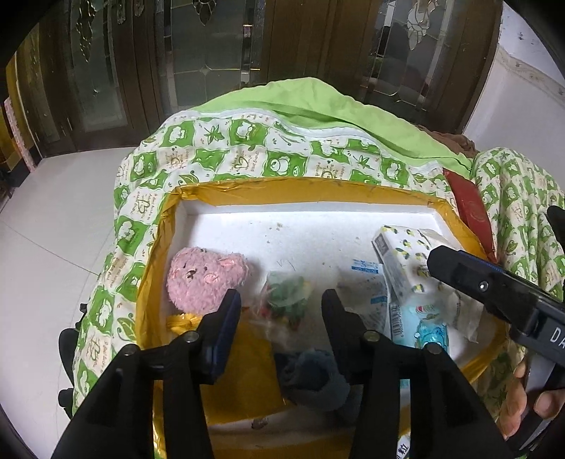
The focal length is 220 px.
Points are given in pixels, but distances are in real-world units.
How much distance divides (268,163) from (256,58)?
0.795 meters

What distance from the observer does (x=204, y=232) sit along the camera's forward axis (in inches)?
6.94

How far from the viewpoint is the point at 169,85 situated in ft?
2.498

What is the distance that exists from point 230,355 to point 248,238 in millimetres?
98

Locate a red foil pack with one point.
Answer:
(471, 208)

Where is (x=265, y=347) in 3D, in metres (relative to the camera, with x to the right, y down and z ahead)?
(-0.009, 0.063, 0.113)

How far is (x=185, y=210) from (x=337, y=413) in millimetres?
190

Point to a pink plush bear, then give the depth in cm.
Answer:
(205, 275), 12.8 cm

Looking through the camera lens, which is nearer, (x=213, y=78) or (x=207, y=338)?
(x=207, y=338)

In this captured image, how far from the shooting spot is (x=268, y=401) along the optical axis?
0.309 ft

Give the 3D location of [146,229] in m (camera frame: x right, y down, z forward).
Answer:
(-0.131, -0.008, 0.181)

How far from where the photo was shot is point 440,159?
284 mm

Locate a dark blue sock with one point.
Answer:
(314, 378)

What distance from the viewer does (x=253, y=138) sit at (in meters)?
0.220

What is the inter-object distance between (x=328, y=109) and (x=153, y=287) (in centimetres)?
31.7

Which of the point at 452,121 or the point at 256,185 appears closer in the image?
the point at 256,185

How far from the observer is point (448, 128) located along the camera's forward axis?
74.0 centimetres

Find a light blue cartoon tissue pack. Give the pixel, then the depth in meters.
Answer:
(420, 325), 0.136 meters

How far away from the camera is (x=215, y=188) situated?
16.4cm

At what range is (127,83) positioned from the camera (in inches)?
27.72

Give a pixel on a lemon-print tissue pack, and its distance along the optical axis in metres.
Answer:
[403,254], 0.152 metres

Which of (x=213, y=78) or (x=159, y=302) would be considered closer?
(x=159, y=302)

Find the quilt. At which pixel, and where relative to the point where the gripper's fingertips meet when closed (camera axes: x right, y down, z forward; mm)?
(247, 141), offset (-38, -141, 92)
